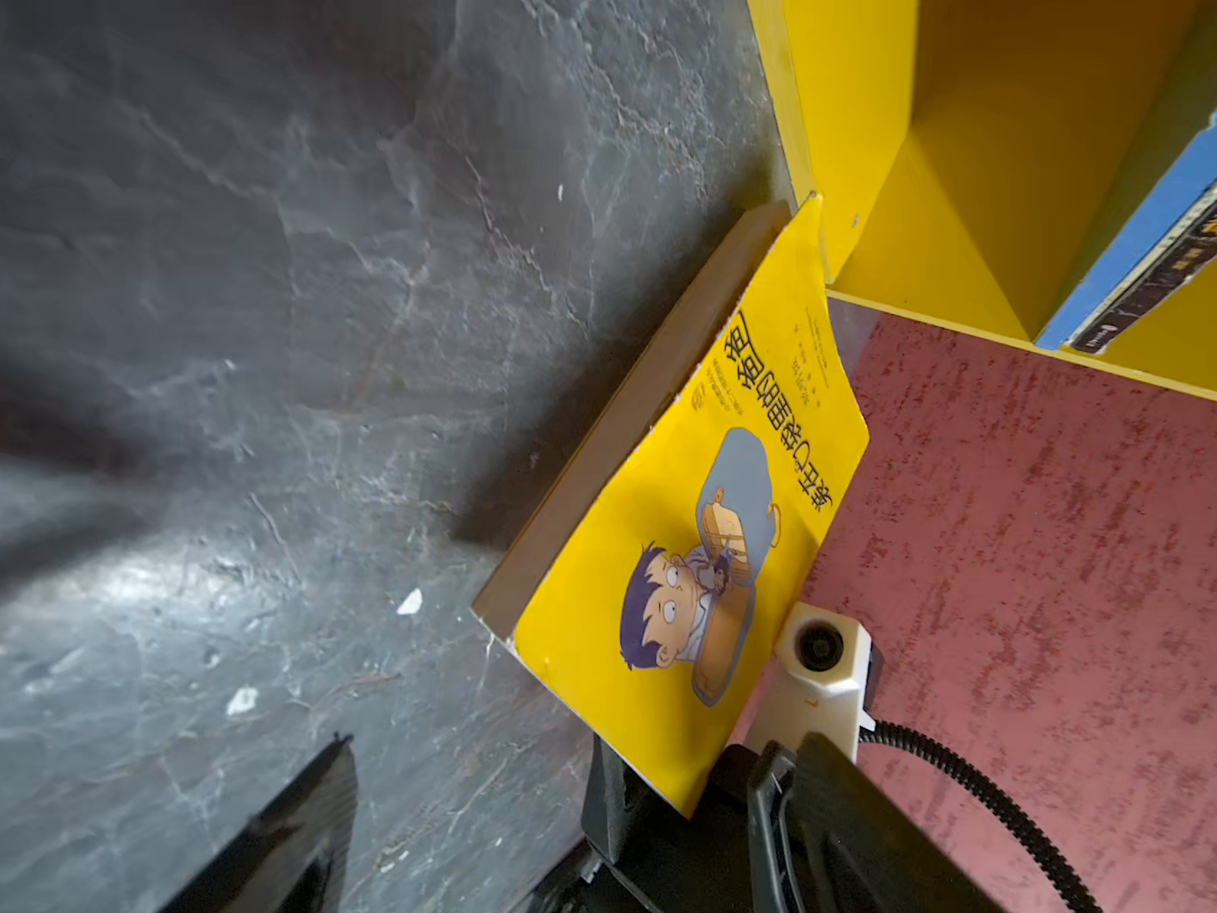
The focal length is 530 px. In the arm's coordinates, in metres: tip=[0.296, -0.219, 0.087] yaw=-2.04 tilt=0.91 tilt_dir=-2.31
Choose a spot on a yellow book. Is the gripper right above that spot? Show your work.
Yellow book: pixel (647, 627)
Spot straight below the gripper: (328, 555)
Offset right in the picture ≈ 0.068 m
Offset up in the picture ≈ -0.054 m
Picture right, in the arm's axes = (cos(yaw), sin(yaw)) = (cos(-2.04), sin(-2.04)) = (-0.452, -0.892)
Picture up, in the arm's axes = (-sin(yaw), cos(yaw)) = (0.892, -0.452)
Move = offset right × picture right + offset up × picture up = 0.068 × (-0.452, -0.892) + (-0.054) × (0.892, -0.452) = (-0.079, -0.036) m
Goal = tip + move = (0.296, -0.219) + (-0.079, -0.036) = (0.217, -0.255) m
Distance to move = √((-0.079)² + (-0.036)²) = 0.087 m
Lined up (within 0.02 m)? 0.087 ≥ 0.02, so no
